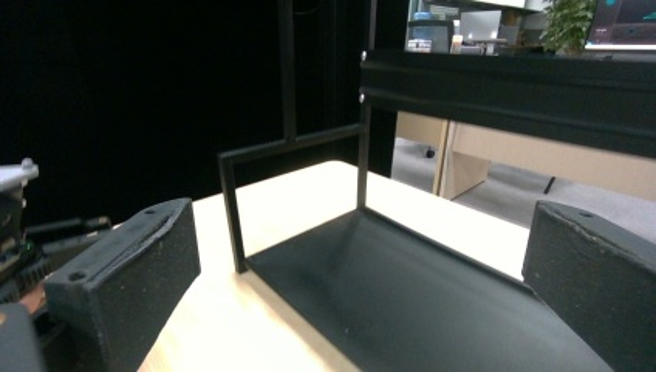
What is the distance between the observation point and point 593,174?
4.443ft

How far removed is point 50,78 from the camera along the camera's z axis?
995 mm

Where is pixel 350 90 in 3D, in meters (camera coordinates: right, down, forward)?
(0.088, -0.359, 1.268)

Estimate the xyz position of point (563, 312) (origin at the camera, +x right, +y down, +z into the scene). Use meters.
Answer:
(0.058, 0.031, 0.081)

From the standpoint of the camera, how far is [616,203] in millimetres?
1949

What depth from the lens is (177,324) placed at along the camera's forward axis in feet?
0.998

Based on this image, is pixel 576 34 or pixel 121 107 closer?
pixel 121 107

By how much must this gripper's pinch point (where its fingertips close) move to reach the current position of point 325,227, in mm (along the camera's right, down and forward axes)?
(-11, 46, 322)

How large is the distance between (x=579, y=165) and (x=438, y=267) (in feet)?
4.542

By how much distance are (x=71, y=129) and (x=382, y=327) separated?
3.916 ft

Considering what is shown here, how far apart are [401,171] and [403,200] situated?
1.868 m

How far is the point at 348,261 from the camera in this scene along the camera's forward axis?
0.371 metres

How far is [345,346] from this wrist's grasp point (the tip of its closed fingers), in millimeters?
200

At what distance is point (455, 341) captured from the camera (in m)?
0.281

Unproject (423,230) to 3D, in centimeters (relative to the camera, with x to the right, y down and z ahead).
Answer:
(13.0, 6.0, 45.6)

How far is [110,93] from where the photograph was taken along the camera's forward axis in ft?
3.607

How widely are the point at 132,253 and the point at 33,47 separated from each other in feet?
4.143

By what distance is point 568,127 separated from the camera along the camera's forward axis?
0.825ft

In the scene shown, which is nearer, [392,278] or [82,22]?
[392,278]

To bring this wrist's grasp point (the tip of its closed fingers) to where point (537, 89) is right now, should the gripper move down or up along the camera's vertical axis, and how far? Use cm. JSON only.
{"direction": "up", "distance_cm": 8.3}

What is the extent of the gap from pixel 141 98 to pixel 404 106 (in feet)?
3.630

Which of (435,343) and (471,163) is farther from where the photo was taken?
(471,163)

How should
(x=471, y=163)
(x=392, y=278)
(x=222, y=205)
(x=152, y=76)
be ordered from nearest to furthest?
(x=392, y=278) → (x=222, y=205) → (x=152, y=76) → (x=471, y=163)

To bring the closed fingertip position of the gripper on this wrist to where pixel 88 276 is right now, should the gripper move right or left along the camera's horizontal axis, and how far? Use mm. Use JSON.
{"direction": "left", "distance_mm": 49}

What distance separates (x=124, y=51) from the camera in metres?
1.092

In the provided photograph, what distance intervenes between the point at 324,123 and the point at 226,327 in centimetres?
109.0

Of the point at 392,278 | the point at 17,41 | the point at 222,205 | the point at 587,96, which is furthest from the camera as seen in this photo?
the point at 17,41
